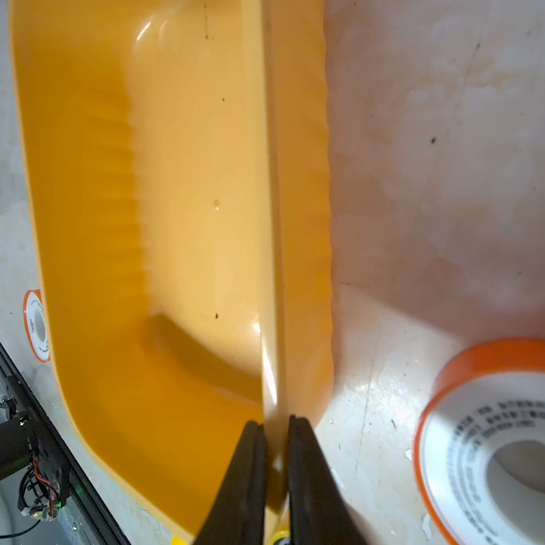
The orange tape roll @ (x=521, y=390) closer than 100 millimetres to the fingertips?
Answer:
Yes
